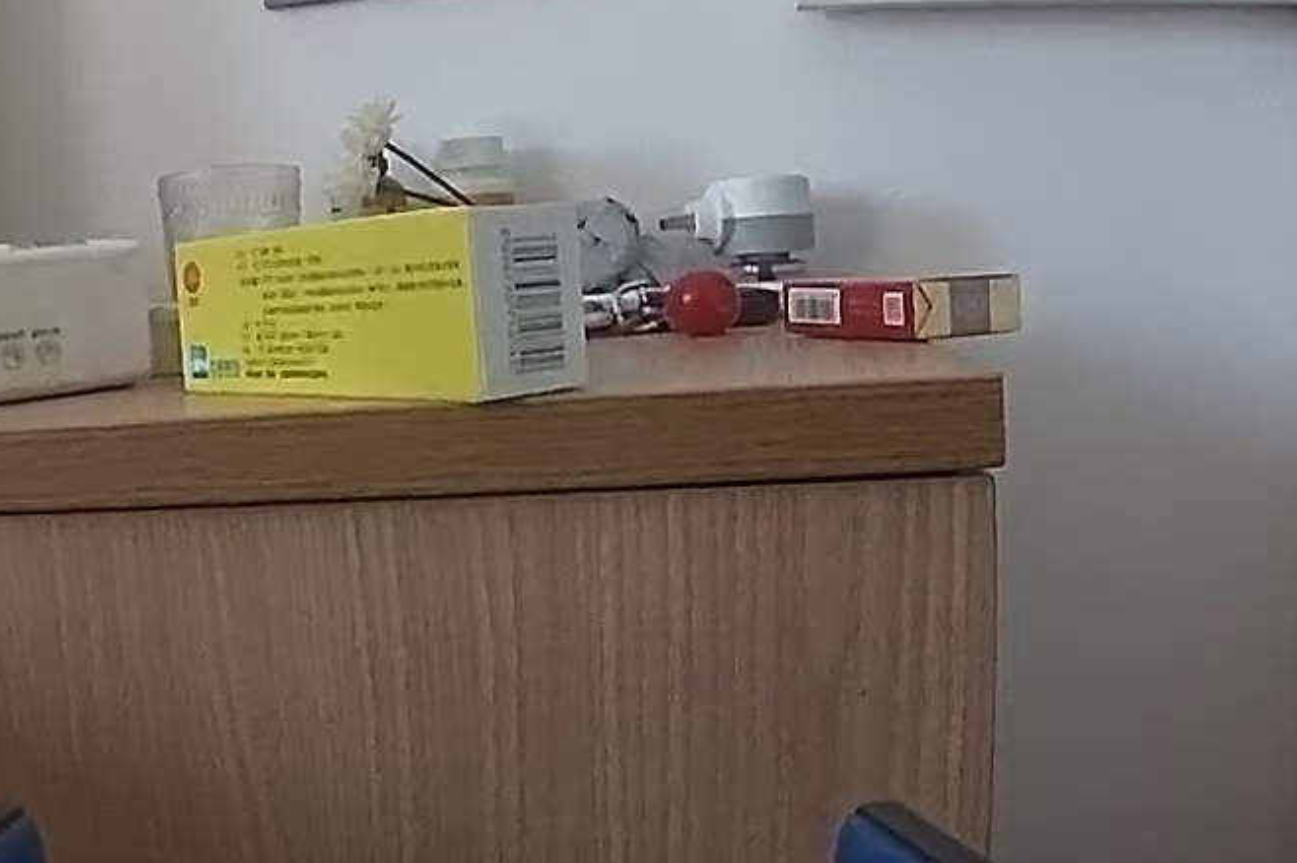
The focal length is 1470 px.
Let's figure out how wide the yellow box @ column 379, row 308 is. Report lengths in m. I'd put it at 0.053 m.
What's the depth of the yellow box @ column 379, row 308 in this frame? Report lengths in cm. 41.2 cm or so.
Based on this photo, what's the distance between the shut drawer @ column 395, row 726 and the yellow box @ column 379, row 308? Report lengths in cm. My estimate is 12.1 cm.
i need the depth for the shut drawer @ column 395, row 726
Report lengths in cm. 42.3 cm, roughly.
